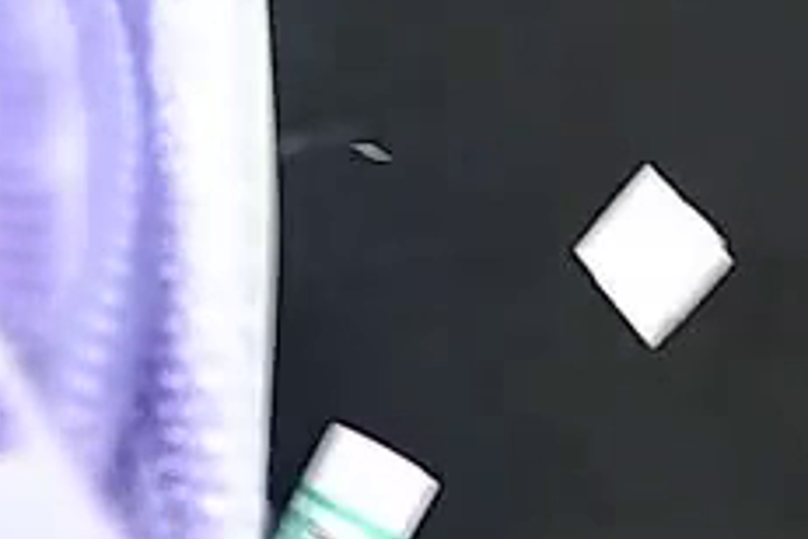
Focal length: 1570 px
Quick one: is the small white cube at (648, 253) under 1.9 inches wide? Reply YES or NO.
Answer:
YES.
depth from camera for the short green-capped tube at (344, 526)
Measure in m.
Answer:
About 0.289 meters.
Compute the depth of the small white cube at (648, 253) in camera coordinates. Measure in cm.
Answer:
About 31.1 centimeters.
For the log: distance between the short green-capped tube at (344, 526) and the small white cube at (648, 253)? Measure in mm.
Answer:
About 84 millimeters.
